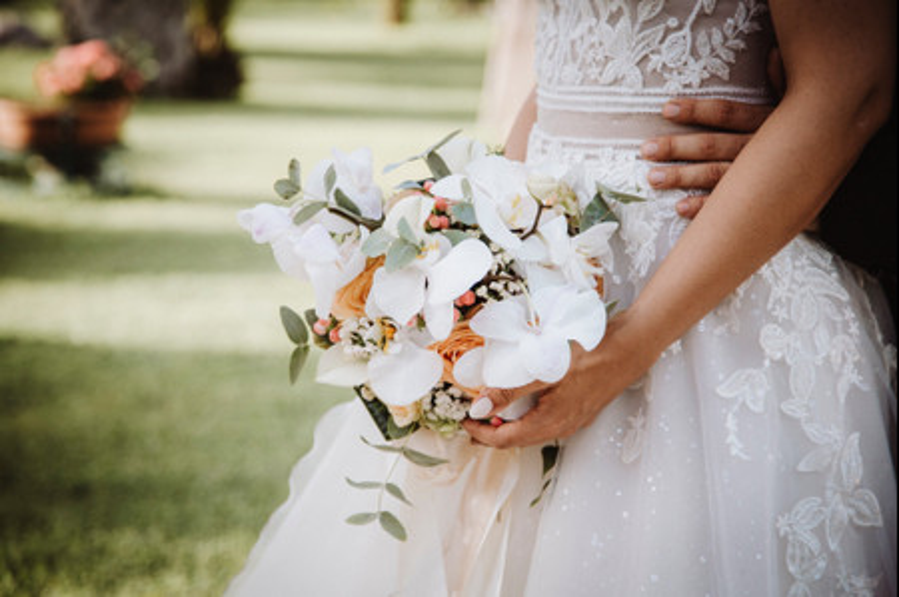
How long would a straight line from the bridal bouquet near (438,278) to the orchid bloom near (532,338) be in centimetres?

7.8 centimeters

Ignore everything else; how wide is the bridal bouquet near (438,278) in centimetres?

23.9 centimeters

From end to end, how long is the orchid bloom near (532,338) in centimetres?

11.5 centimeters

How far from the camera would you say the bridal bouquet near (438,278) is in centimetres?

83.1 centimeters

